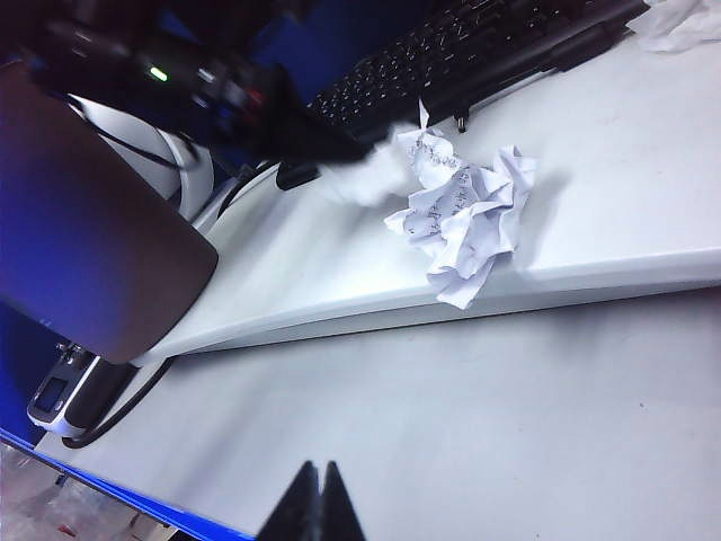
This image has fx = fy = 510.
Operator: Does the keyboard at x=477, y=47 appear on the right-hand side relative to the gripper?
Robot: Yes
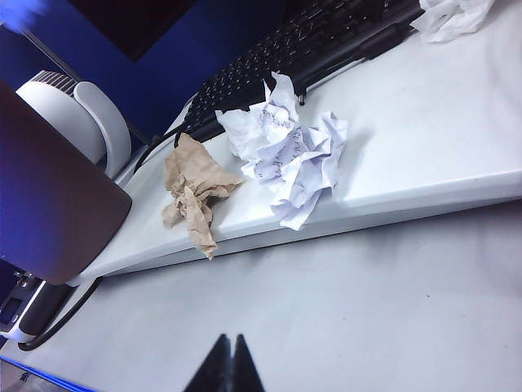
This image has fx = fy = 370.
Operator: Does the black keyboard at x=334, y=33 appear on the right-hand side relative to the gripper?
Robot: Yes
